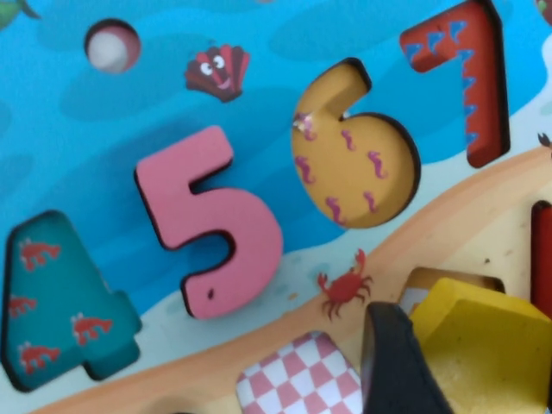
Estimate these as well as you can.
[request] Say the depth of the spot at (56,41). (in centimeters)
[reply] It's roughly 11.2 centimeters from the lens.
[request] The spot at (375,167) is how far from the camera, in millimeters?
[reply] It's roughly 127 millimeters from the lens.
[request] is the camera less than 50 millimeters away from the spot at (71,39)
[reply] no
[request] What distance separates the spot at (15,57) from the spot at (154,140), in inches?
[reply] roughly 1.3 inches
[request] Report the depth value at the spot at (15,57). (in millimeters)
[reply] Approximately 111 millimeters.
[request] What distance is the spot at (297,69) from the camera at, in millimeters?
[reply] Somewhere near 121 millimeters.
